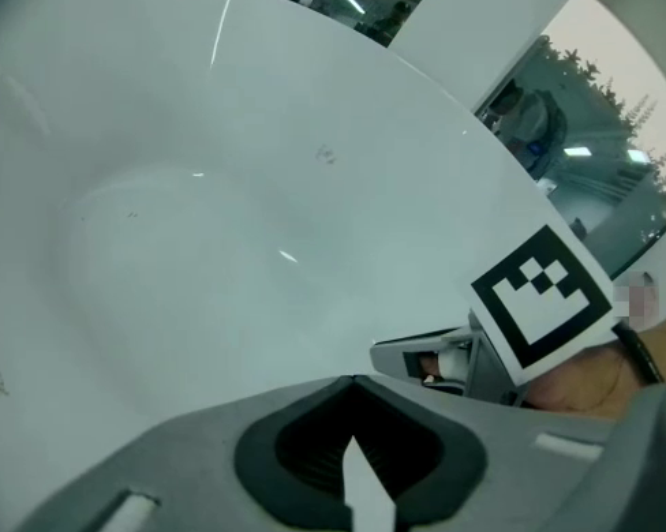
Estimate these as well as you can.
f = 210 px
Q: How far does the spot at (x=172, y=173) lie from the point of view of this shot?
[a] 1723 millimetres
[b] 436 millimetres
[c] 866 millimetres
A: [b]
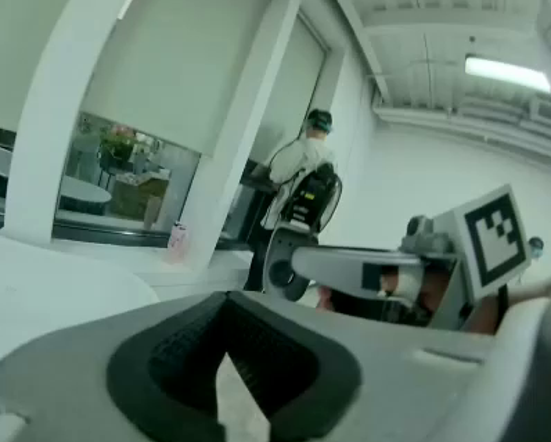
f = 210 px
Q: How far does the spot at (x=233, y=35) lie from the point of view of this shot?
[a] 990 millimetres
[b] 451 millimetres
A: [a]
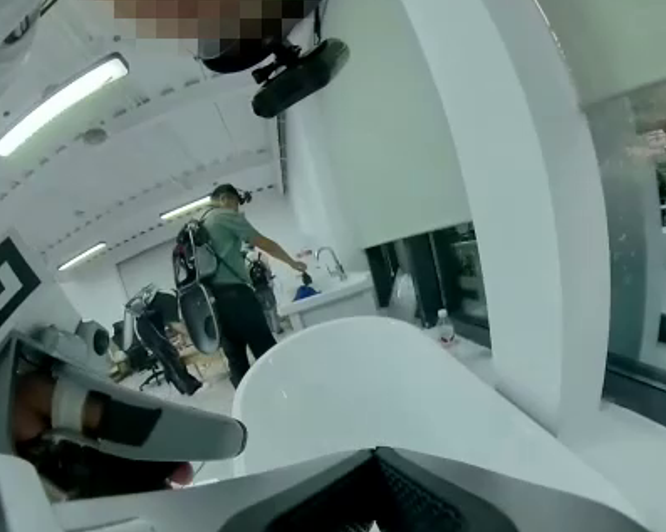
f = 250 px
Q: How far does the spot at (x=564, y=470) lie from the point of view of this shot?
[a] 531 millimetres
[b] 341 millimetres
[c] 219 millimetres
A: [c]
